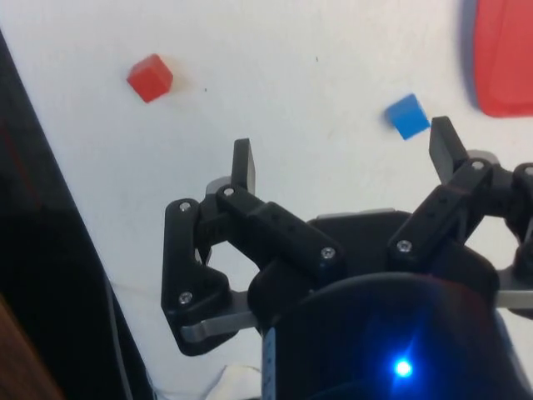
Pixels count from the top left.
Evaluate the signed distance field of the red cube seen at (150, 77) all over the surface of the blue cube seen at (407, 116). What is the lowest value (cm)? 21.3 cm
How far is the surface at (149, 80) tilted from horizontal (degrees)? 1°
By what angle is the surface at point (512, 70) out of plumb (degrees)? 87°
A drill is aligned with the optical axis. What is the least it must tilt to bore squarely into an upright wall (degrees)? 51°
